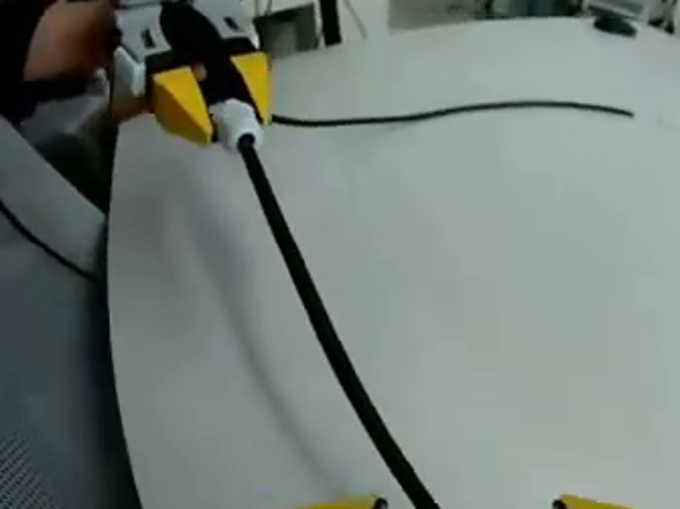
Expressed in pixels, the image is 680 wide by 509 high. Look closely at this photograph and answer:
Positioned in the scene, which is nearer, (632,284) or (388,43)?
(632,284)

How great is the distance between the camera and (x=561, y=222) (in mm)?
276

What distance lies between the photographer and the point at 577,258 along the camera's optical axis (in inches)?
9.79

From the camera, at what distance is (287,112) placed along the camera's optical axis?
470 mm

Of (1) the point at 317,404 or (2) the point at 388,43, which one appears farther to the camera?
(2) the point at 388,43

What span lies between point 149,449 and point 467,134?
360 millimetres

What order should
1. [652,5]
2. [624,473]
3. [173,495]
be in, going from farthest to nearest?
[652,5], [173,495], [624,473]

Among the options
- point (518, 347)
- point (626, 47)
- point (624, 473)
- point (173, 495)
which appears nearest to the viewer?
point (624, 473)

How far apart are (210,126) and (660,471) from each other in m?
0.272

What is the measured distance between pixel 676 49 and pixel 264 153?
922mm

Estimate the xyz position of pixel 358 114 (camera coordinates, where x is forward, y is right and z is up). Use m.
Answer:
(0.440, 0.014, 0.148)

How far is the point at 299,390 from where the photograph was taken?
0.214 metres

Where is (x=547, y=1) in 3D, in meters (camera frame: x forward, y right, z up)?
(2.721, 1.486, 2.092)

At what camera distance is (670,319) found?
7.88 inches

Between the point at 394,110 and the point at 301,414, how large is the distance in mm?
336

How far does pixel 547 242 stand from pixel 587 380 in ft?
0.356

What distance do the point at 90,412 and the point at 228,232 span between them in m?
0.164

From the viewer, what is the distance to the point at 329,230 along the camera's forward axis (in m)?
0.303

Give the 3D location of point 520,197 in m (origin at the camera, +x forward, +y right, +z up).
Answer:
(0.303, 0.134, 0.045)

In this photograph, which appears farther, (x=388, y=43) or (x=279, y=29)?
(x=279, y=29)

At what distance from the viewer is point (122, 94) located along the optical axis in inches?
8.36

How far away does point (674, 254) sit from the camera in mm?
237

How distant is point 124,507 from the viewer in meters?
0.188
